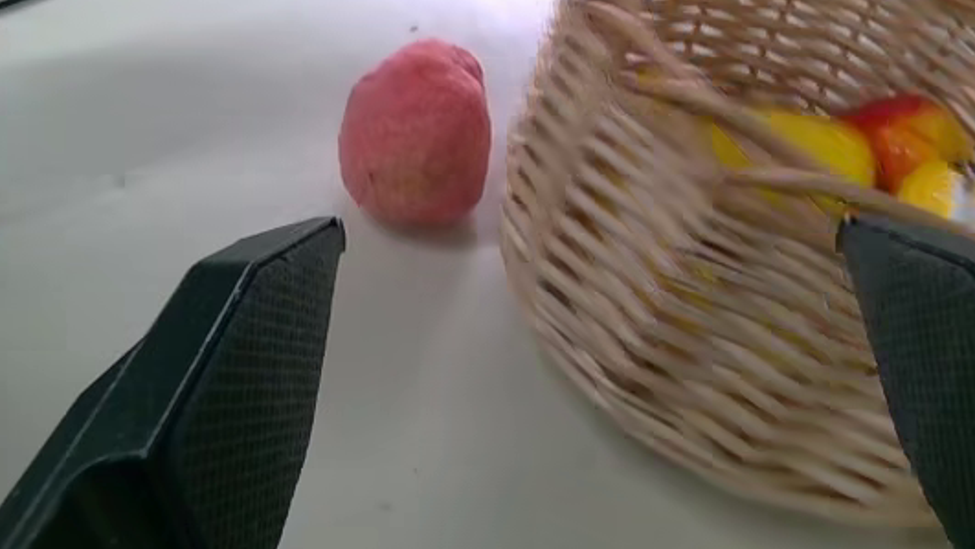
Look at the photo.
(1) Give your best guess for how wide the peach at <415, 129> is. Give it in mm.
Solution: 52
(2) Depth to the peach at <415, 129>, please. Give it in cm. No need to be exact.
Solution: 24
